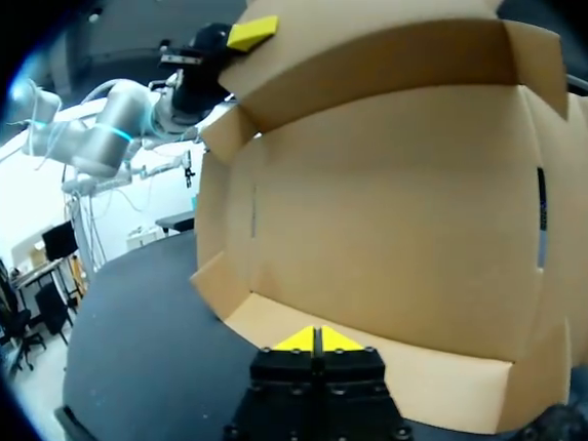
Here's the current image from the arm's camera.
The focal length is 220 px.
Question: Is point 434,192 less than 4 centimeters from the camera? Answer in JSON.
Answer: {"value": false}

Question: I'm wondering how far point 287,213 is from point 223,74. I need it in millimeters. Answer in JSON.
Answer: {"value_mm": 158}

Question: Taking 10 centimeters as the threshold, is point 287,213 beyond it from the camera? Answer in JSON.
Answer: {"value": true}

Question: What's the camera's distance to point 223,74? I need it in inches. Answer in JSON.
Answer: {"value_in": 6.7}

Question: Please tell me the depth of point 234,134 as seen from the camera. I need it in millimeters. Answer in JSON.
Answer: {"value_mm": 175}

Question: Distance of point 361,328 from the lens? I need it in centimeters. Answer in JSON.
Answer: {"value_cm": 12.0}

